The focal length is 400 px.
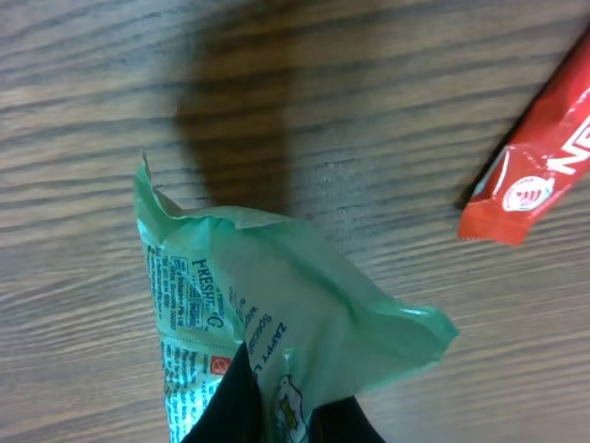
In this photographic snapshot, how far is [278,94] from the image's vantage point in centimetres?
11.5

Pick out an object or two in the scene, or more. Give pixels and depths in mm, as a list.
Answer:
- green packet (269, 307): 83 mm

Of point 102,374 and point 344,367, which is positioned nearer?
point 344,367

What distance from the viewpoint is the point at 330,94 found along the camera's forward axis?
0.12 metres

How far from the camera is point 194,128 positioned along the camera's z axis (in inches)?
4.69

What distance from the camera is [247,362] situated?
81mm

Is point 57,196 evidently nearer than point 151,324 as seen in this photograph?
Yes

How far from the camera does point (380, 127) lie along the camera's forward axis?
123 mm

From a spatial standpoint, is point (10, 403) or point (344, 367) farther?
point (10, 403)

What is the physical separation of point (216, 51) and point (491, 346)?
0.18 m

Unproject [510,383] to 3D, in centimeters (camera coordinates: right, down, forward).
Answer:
(11.8, 8.8, 21.8)

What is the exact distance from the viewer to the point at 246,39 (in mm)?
105

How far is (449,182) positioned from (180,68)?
93mm

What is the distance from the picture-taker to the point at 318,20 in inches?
4.07

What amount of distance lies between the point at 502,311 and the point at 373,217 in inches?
3.41

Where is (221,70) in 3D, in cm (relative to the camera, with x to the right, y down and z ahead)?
(-2.0, -4.2, 11.0)

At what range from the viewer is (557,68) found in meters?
0.12

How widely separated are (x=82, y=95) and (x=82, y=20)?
0.02 metres
